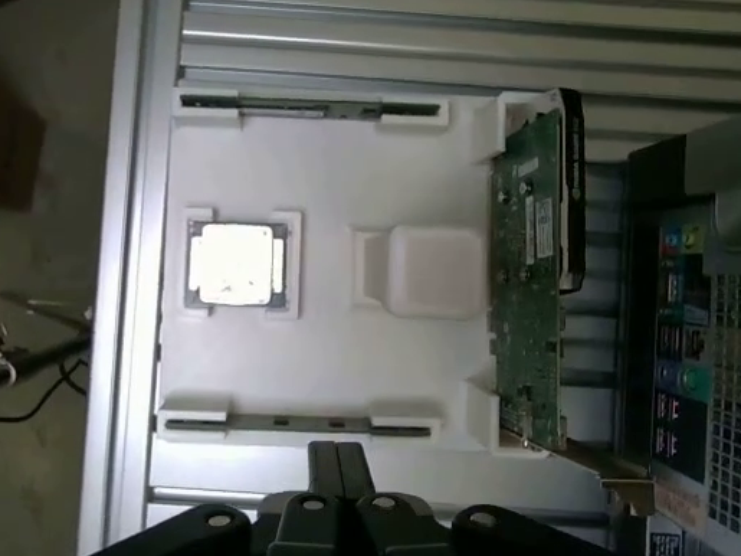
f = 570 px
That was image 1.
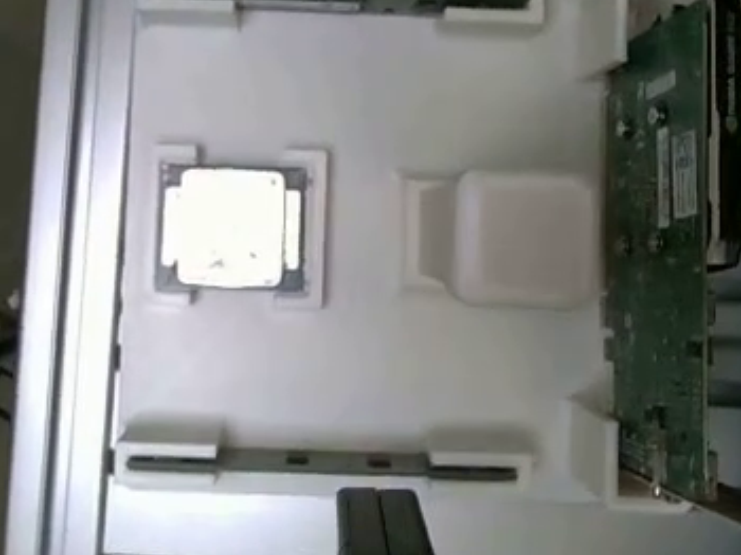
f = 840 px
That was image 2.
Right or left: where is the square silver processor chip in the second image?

left

